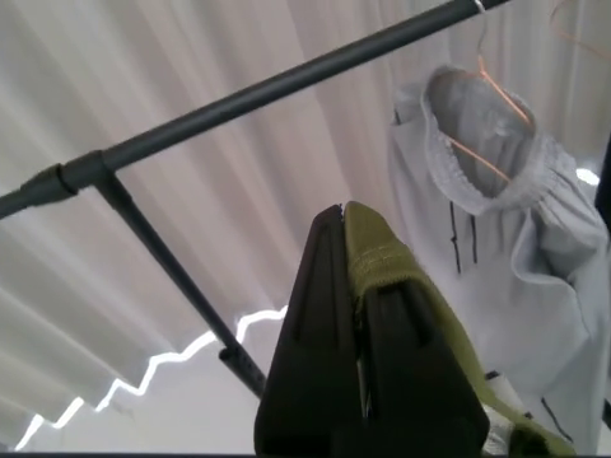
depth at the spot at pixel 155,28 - 89.7 cm
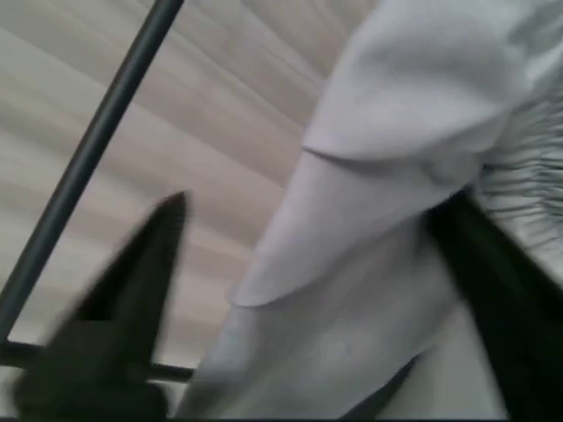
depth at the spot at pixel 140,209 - 105.8 cm
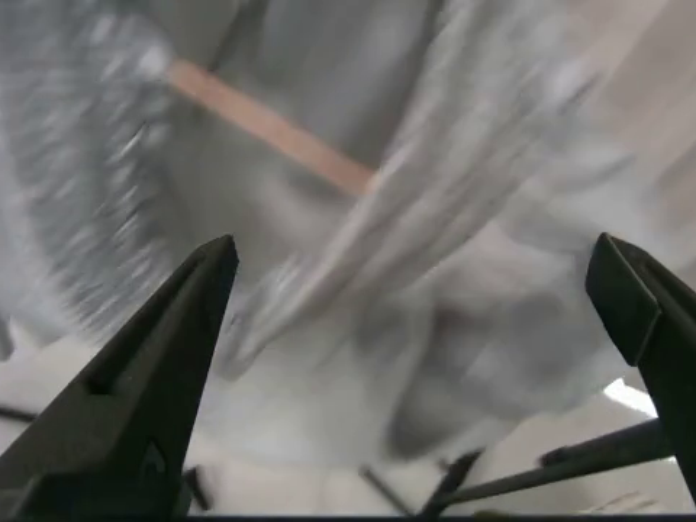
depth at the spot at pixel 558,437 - 118.4 cm
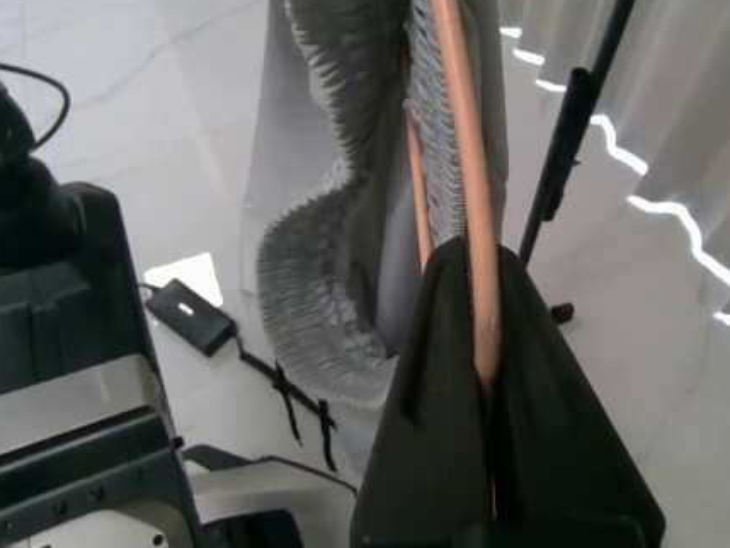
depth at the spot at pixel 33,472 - 42.3 cm
